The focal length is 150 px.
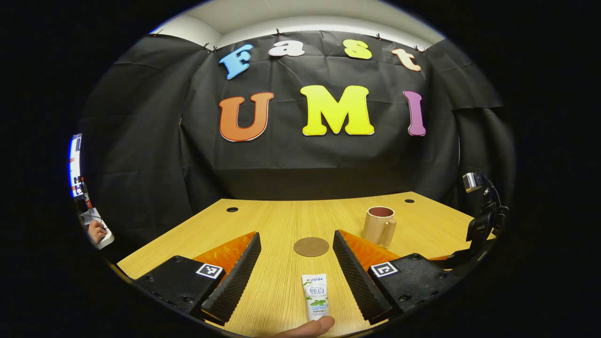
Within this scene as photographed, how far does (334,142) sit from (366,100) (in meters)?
0.33

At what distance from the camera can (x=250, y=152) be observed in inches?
26.29

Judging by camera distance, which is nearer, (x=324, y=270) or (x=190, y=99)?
(x=324, y=270)

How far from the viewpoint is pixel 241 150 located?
66.6cm

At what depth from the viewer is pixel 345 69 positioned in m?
0.62

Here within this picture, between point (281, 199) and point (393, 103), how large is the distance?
828 mm

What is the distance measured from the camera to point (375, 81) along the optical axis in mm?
619

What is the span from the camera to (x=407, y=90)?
564mm

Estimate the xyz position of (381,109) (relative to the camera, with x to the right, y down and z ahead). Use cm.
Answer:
(43.9, -36.9, 63.4)

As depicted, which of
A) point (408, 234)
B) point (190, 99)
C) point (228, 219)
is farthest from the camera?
point (190, 99)

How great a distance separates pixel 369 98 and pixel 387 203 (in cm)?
59.7

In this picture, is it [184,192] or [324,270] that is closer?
[324,270]

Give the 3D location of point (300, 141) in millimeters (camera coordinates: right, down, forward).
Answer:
(12, -153, 670)

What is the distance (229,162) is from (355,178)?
0.61 m

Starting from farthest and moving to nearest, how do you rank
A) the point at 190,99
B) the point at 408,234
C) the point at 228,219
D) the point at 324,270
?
the point at 190,99 > the point at 228,219 > the point at 408,234 > the point at 324,270

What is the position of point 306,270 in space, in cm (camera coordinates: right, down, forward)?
(1.8, 22.5, 24.0)

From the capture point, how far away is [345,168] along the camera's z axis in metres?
0.67

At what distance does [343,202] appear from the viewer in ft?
2.10

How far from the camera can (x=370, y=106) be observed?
63.9 cm

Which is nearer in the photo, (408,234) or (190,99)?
(408,234)

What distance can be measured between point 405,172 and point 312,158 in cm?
51.9

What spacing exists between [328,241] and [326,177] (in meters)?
0.39

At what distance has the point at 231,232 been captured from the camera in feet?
1.25
